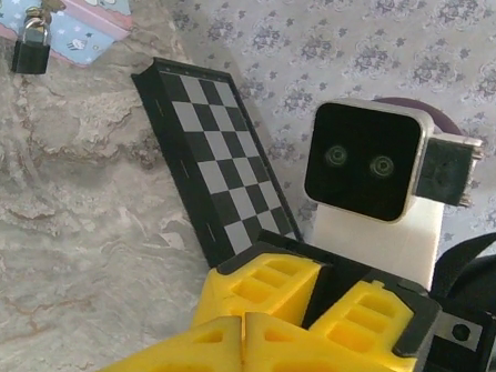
(1) To tow the padlock further from the centre of the photo, which side of it should the rope be tied to, right or left?
Solution: left
(2) To push the padlock off the nearer of the photo's left and right edges, which side of it do I poke, left or right?
Solution: right
